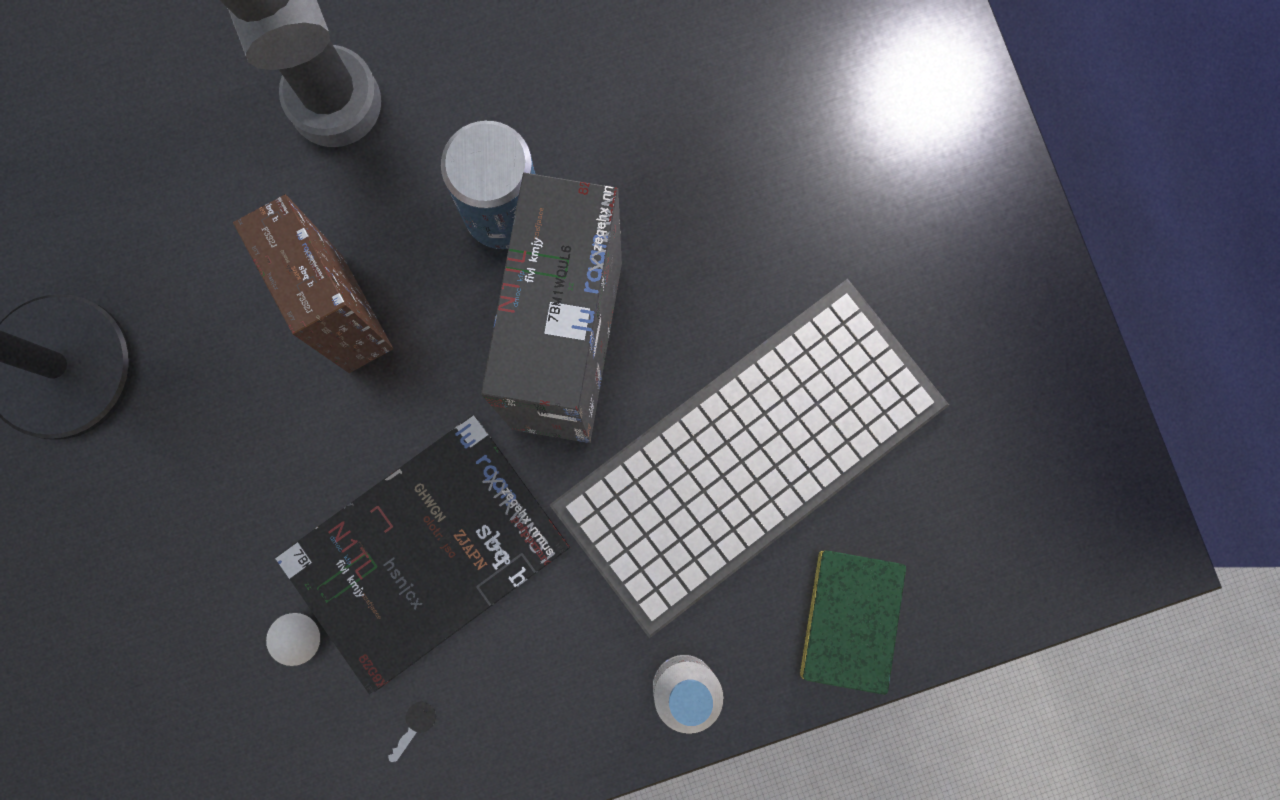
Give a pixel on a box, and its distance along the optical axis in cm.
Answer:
[555,308], 78.5 cm

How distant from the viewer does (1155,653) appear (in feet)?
5.95

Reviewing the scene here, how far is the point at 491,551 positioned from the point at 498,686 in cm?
10.6

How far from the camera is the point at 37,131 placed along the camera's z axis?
100.9 centimetres

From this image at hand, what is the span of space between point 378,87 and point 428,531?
37.1 centimetres

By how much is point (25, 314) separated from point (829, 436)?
650 millimetres

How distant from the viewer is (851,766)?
178.9cm

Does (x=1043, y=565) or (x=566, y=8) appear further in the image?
(x=566, y=8)

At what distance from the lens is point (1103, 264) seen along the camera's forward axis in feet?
3.83

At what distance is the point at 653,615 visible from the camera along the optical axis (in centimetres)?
93.8

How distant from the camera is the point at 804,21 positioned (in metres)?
1.02

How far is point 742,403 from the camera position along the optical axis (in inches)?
37.85

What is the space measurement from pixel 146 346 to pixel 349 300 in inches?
9.14

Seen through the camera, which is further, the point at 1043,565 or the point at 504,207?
the point at 1043,565

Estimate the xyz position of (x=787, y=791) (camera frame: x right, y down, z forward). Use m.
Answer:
(0.217, 0.575, 1.784)

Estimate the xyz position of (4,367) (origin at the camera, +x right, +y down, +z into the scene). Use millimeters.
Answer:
(-506, -26, 967)

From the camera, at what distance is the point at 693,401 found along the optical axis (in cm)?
96.4
